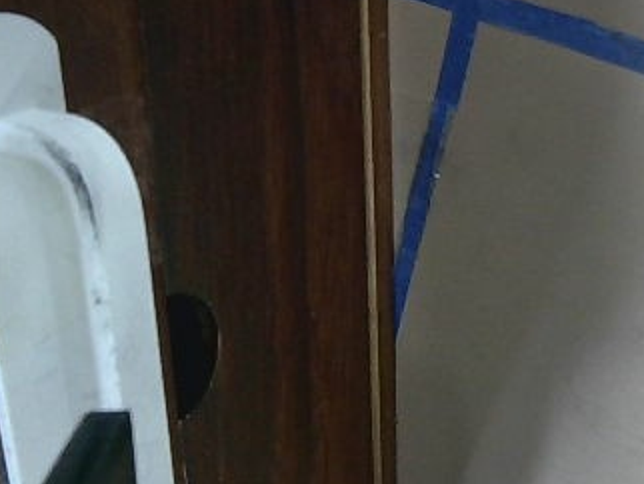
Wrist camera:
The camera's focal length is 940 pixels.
| more distant: the handle at (51, 239) or point (189, 101) | Point (189, 101). |
| depth of point (197, 183) | 26 cm. |
| depth at point (599, 23) | 28 cm. |
| point (593, 153) distance from lens | 29 cm. |
| distance from camera to point (447, 129) | 32 cm. |
| depth reading for point (285, 195) | 29 cm. |
| point (627, 185) depth from viewpoint | 29 cm. |
